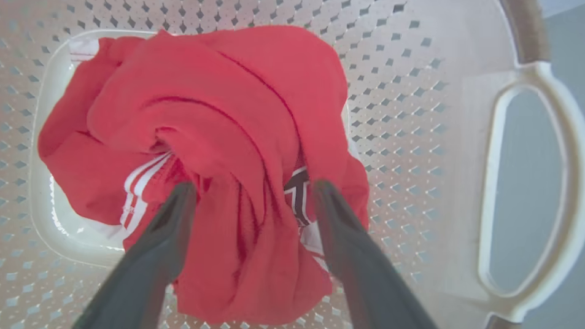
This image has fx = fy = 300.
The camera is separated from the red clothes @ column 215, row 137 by 14 centimeters.
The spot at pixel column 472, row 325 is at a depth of 15 centimeters.
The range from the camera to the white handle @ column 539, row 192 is 33 centimeters.
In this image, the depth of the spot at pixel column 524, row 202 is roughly 34 centimeters.
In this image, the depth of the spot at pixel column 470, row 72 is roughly 17 centimeters.
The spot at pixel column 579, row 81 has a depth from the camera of 36 centimeters.
